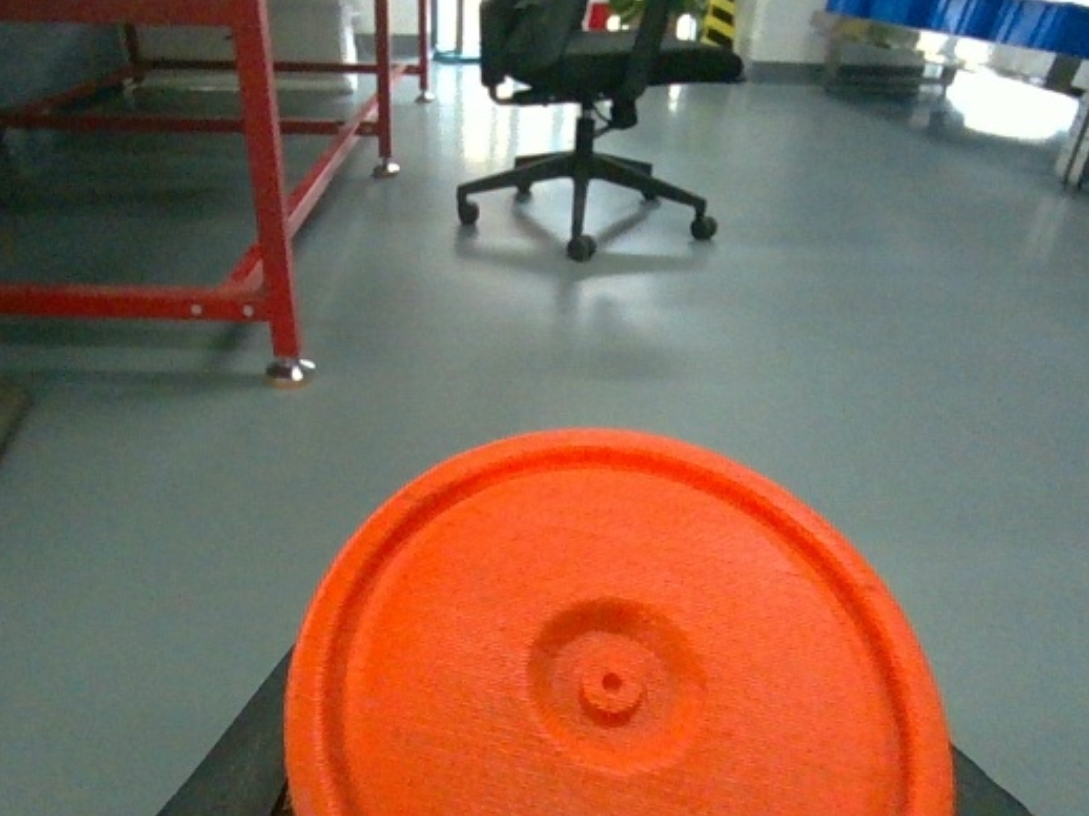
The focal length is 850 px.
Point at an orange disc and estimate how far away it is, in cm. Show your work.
Location: (604, 686)
Opposite edges: (291, 679), (932, 679)
Apparent size = 932 - 291 = 641 px
Physical size: about 4.9 cm
Depth = focal length * physical size / apparent size = 850 * 4.9 / 641 = 6.5 cm
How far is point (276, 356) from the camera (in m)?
1.38
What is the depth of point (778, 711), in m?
0.06
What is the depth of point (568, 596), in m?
0.07
